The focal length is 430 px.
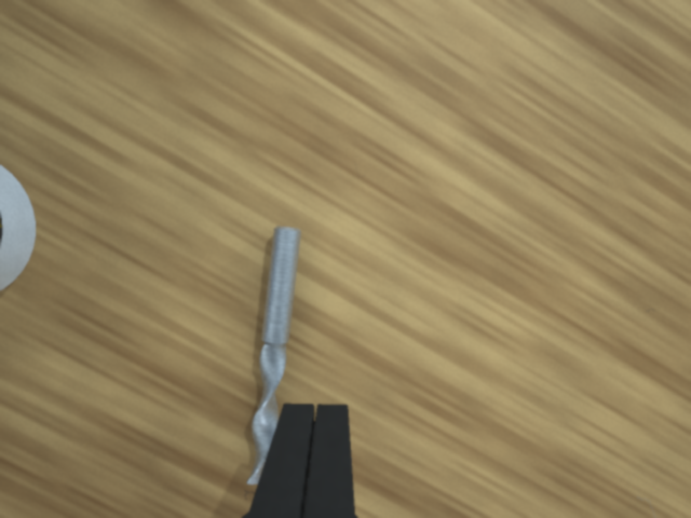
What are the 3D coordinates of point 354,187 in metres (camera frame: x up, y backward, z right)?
(0.024, -0.146, 0.003)

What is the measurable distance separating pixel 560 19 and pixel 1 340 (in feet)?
0.704

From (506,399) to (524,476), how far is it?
0.096 ft

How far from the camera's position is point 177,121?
0.141 m

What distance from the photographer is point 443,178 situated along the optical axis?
14.8 centimetres

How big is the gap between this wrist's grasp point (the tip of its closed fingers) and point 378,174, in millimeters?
82

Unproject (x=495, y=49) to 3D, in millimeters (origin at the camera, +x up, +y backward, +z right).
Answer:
(71, -147, 51)

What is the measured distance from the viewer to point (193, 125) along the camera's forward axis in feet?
0.465

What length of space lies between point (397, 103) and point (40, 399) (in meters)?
0.154

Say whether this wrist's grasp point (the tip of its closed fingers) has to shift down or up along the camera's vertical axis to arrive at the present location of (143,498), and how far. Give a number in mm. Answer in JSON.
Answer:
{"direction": "down", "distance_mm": 33}

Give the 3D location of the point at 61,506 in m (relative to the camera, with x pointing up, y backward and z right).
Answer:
(-0.083, -0.145, -0.095)

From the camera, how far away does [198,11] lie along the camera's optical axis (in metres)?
0.140

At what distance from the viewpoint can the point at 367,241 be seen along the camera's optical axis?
0.484 ft

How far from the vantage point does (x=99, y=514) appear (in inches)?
5.76

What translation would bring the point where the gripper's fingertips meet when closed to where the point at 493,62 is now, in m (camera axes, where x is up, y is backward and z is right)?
(0.115, -0.024, 0.059)

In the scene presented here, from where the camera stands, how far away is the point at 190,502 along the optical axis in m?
0.148

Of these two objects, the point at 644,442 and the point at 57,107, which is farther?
the point at 644,442

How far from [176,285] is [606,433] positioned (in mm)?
161

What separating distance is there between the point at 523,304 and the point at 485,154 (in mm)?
54

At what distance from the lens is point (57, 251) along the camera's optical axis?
14.1cm

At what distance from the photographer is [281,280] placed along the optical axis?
0.137 m

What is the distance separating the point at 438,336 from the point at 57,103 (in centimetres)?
14.6

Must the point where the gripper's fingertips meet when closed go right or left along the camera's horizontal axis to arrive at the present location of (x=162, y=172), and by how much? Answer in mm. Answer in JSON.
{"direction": "left", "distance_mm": 51}
